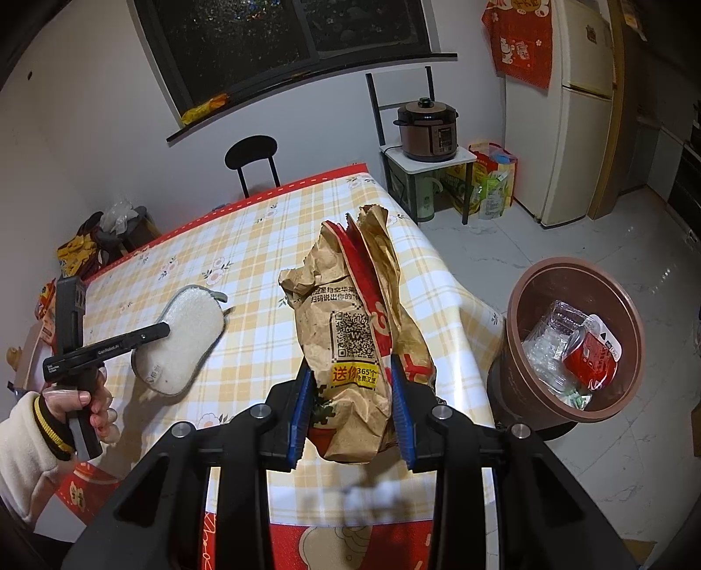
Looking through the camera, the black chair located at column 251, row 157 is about 97 centimetres away.
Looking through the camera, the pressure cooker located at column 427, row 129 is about 95 centimetres away.
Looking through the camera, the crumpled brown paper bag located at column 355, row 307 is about 11 centimetres away.
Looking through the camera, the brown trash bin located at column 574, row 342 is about 28 centimetres away.
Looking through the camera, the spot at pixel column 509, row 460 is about 5 centimetres away.
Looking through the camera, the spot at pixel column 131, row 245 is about 114 centimetres away.
